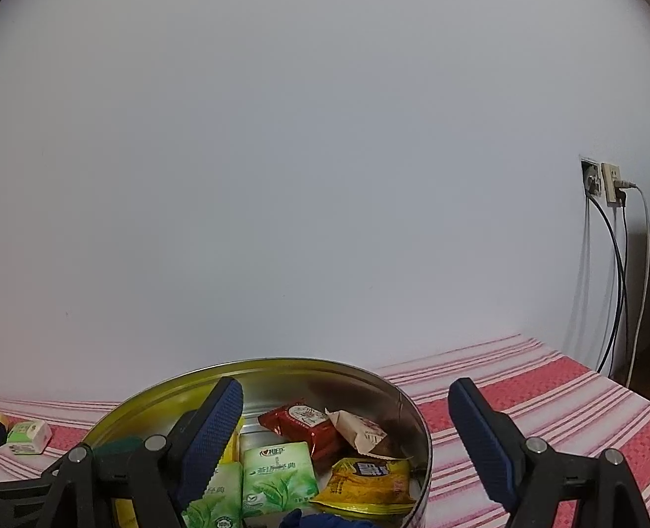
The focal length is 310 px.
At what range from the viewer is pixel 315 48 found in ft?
1.101

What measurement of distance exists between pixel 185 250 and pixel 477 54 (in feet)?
1.723

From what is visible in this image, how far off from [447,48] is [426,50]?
4.1 centimetres

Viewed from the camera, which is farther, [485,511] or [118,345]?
[118,345]

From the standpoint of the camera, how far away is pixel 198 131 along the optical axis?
337mm

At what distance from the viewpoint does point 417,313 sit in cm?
39.8

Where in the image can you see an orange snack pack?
(371, 477)

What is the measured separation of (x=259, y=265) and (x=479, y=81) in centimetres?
42.5

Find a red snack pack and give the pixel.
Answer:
(304, 423)

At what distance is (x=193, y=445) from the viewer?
0.073 m

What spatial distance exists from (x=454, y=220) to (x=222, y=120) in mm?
331

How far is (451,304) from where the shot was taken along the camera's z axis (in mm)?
403

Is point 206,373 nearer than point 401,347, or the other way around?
point 206,373

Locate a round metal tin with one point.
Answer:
[405,398]

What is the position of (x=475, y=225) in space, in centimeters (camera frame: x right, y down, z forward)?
(21.1, -5.8, 39.3)

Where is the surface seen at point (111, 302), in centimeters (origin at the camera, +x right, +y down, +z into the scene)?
(-30.3, 4.6, 35.3)

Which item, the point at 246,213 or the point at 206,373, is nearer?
the point at 206,373

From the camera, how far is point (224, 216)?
355 mm

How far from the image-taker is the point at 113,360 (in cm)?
36.1

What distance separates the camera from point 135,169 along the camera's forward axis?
334mm
